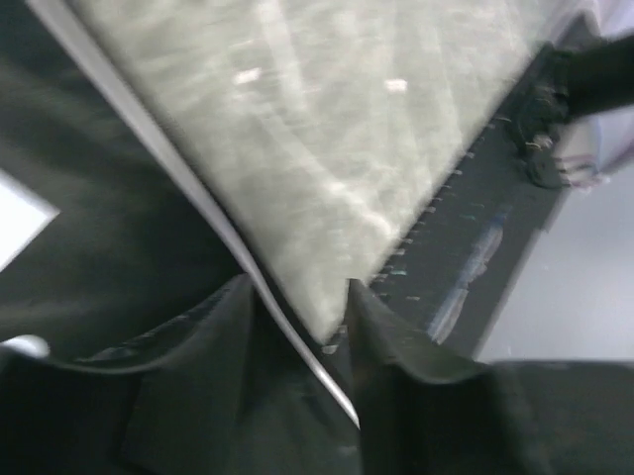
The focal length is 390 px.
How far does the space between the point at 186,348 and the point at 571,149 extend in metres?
0.423

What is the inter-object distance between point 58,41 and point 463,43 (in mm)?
262

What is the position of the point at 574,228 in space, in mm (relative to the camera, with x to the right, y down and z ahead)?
(258, -12, 383)

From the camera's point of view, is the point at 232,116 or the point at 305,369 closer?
the point at 232,116

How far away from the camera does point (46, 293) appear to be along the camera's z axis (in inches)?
5.77

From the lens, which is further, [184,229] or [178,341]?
[184,229]

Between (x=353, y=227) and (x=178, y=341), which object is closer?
(x=178, y=341)

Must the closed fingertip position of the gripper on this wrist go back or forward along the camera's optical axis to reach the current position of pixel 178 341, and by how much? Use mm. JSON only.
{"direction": "back", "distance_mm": 66}

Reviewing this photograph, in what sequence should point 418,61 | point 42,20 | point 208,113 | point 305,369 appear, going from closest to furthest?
point 42,20 < point 208,113 < point 305,369 < point 418,61

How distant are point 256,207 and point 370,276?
86 millimetres

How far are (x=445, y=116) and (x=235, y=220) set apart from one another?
0.582 feet

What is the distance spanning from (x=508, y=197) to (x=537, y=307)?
0.345ft

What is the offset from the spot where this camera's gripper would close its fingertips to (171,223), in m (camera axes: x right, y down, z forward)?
(-0.058, -0.025, 0.023)

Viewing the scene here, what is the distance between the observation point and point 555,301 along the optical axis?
360mm

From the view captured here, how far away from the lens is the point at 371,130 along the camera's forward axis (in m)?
0.238

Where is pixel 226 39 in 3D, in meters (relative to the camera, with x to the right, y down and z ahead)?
(-0.043, -0.097, 0.186)

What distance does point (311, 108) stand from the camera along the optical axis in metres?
0.213

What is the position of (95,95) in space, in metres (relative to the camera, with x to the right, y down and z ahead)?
(-0.089, -0.059, 0.155)

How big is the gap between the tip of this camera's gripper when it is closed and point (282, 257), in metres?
0.057

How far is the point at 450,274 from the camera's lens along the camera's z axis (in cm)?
27.6

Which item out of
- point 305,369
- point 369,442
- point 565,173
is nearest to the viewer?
point 369,442

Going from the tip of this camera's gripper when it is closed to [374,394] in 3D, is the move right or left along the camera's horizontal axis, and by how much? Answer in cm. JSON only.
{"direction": "right", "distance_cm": 1.7}

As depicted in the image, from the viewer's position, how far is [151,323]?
0.168 m

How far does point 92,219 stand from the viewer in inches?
6.11

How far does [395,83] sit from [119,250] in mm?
192

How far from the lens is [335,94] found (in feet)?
0.730

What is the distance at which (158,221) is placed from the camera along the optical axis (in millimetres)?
169
